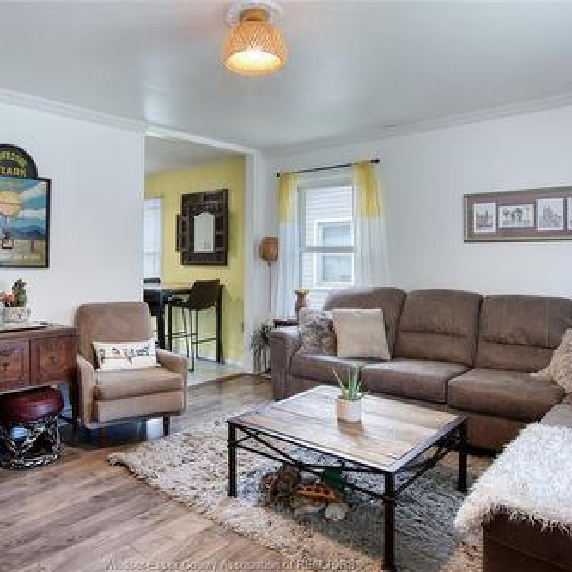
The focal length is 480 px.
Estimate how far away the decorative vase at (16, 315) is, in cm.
310.0
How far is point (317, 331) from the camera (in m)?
3.893
